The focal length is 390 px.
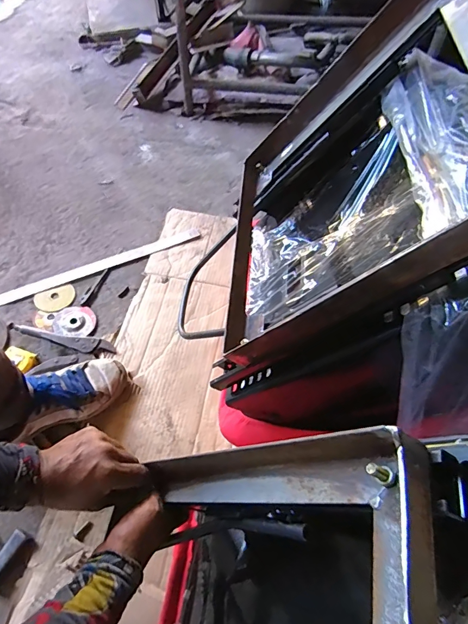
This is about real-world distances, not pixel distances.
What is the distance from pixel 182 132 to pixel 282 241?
681mm

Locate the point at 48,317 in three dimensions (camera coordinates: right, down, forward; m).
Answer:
(-0.385, 0.017, 0.793)

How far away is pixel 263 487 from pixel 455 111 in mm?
492

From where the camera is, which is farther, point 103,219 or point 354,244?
point 103,219

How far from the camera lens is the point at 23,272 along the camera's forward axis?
0.870 meters

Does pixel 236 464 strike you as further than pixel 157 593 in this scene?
No

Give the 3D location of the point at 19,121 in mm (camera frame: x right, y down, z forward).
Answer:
(-657, -571, 1216)

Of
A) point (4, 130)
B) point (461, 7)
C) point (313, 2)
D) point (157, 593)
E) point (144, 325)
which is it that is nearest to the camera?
point (461, 7)

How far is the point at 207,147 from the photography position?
115.8cm

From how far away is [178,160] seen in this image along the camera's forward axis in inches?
43.75

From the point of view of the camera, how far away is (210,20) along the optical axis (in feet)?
4.342

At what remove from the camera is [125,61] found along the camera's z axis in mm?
1409

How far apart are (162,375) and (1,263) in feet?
1.598

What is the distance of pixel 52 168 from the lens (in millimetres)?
1087

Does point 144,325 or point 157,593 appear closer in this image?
point 157,593

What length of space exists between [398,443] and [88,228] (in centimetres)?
89.4

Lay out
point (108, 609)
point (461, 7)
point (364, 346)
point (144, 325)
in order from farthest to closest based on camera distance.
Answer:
point (144, 325)
point (461, 7)
point (364, 346)
point (108, 609)

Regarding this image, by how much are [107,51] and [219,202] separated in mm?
872

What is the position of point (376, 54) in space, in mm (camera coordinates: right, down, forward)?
(192, -343, 560)

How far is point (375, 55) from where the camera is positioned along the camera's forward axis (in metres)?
0.562

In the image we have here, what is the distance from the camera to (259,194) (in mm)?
697

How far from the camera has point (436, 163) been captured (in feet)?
1.505

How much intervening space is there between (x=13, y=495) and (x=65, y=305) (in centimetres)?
51.9
